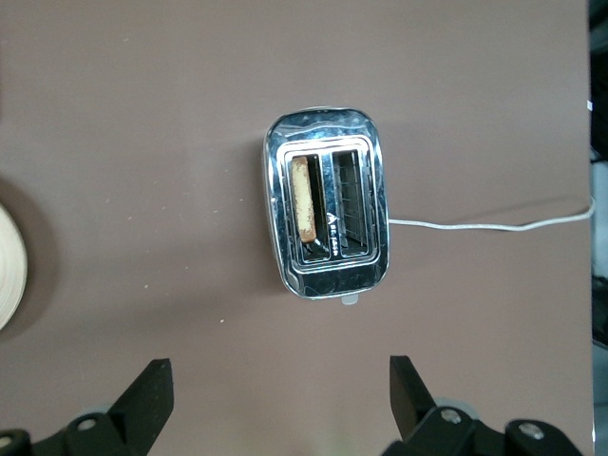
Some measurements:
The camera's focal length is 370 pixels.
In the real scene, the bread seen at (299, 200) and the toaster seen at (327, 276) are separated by 4.1 in, point to point.
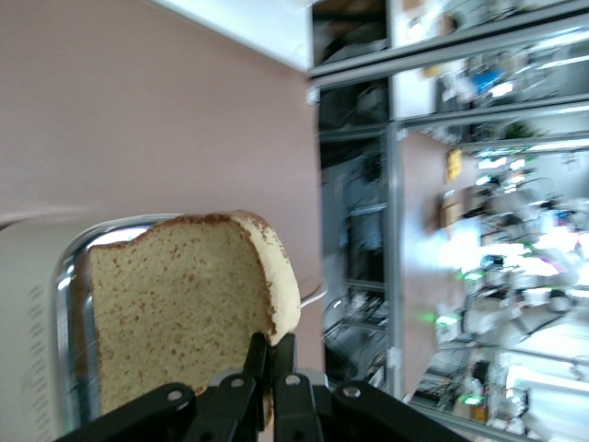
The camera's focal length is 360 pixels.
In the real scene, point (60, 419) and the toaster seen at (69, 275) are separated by 3.7 in, point to point.
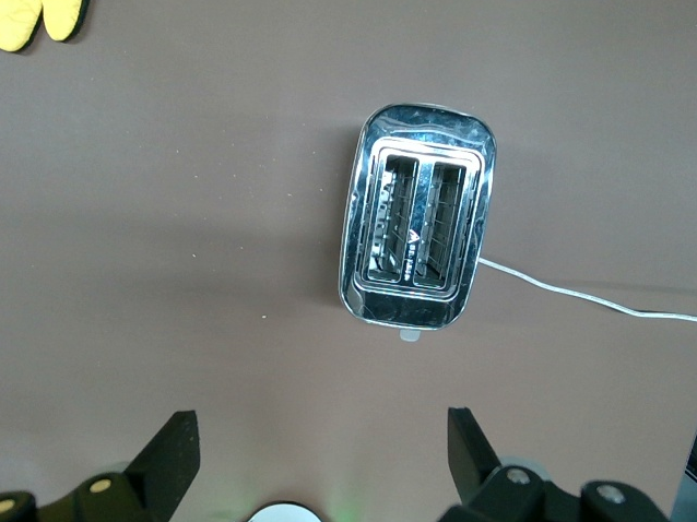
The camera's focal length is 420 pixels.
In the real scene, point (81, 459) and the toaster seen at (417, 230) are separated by 27.1 in, point to point.
